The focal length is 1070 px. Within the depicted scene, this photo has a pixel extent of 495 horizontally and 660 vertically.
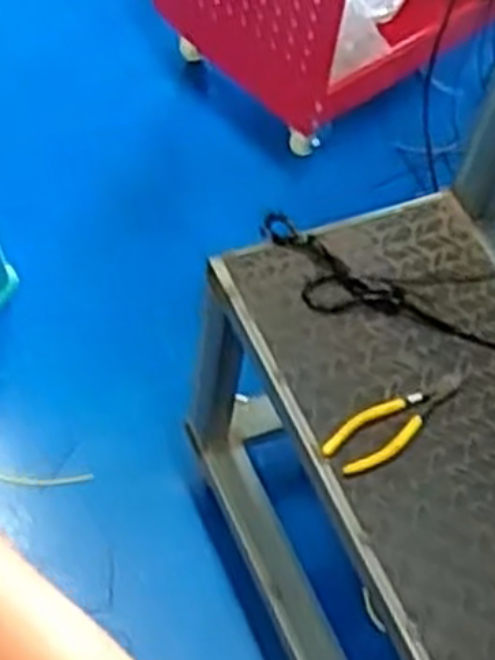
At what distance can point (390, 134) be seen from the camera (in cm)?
182.5

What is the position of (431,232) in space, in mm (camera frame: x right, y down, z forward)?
(198, -105, 1166)

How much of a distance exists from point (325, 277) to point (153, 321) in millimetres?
582

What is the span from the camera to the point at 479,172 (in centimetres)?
112.6

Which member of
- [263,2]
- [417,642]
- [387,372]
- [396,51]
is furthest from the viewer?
[396,51]

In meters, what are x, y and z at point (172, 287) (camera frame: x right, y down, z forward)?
(-0.139, -0.079, 1.965)

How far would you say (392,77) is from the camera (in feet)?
5.905

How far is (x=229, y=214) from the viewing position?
2035 mm

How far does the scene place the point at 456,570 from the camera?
3.175 feet

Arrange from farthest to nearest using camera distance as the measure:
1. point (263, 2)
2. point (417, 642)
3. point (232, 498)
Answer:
point (263, 2) > point (232, 498) > point (417, 642)

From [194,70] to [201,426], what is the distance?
2.414 feet

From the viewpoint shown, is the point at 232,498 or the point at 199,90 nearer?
the point at 232,498

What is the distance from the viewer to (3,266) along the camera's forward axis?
152.9 centimetres

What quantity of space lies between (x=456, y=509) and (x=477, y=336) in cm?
19.7

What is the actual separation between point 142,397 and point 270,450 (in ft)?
0.794

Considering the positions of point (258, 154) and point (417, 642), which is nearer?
point (417, 642)

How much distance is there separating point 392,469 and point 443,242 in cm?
28.0

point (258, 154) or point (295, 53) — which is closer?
point (295, 53)

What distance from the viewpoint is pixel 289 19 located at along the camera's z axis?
5.122ft

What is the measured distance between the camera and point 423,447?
1.030m

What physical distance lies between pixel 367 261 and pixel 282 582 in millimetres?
434

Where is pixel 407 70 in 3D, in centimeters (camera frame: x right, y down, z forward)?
(26.5, -43.3, 179.5)

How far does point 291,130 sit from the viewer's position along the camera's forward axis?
1750mm
